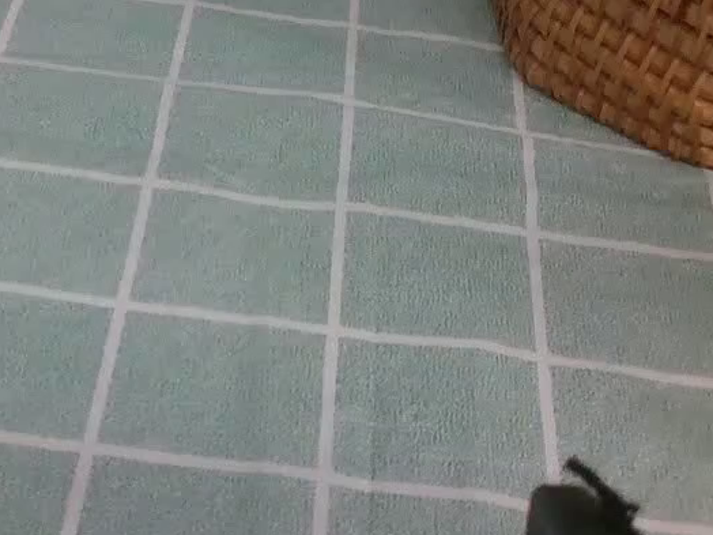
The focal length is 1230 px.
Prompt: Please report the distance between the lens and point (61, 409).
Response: It's roughly 249mm from the lens.

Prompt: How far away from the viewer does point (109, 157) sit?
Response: Depth: 303mm.

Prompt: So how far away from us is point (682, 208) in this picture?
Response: The camera is 325mm from point (682, 208).

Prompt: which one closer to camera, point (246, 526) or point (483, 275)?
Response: Point (246, 526) is nearer the lens.

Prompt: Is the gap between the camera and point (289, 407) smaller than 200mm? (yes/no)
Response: no

